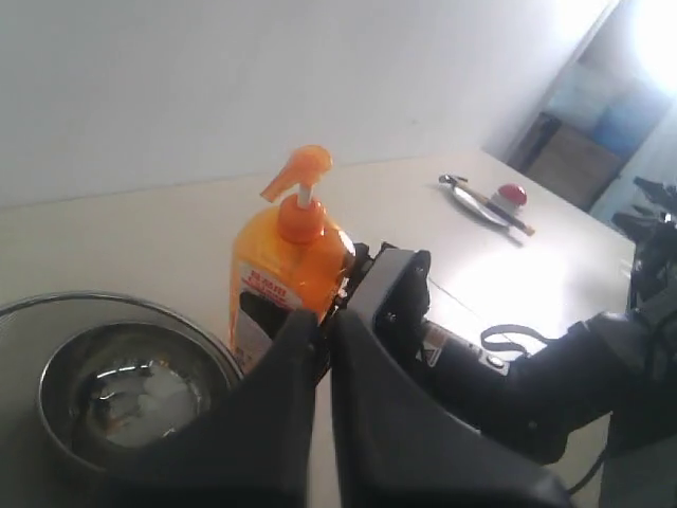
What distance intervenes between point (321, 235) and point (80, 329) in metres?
0.209

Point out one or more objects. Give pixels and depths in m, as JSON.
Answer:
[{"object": "red button", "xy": [497, 200], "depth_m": 1.452}, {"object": "bottle", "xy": [284, 277], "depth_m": 0.398}]

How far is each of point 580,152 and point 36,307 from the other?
99.82 inches

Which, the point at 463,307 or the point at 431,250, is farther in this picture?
the point at 431,250

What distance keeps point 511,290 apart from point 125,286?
0.717 meters

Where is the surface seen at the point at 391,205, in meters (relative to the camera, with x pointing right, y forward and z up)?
(0.121, 1.123, 0.053)

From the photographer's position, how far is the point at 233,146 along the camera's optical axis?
32.28 inches

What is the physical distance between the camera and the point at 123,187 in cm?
70.0

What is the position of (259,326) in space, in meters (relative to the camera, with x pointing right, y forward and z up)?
(-0.064, 0.436, -0.080)

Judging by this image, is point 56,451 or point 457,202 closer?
point 56,451

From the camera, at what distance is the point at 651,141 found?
2328 millimetres

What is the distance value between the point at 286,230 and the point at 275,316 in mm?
80

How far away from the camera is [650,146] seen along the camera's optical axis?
2337 mm

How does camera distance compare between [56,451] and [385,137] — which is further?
[385,137]

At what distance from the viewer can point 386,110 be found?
1.145m

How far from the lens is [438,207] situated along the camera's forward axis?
123.3cm

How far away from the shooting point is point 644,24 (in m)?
2.178

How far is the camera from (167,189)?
78.3cm
